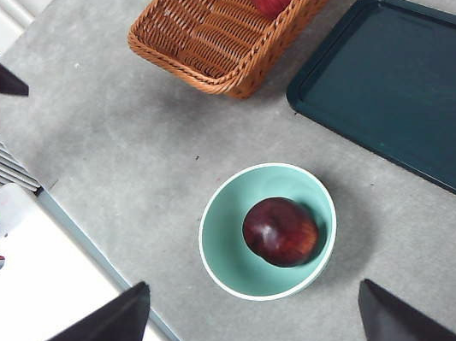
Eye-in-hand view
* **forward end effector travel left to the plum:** 17.7 cm
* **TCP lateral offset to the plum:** right 2.1 cm
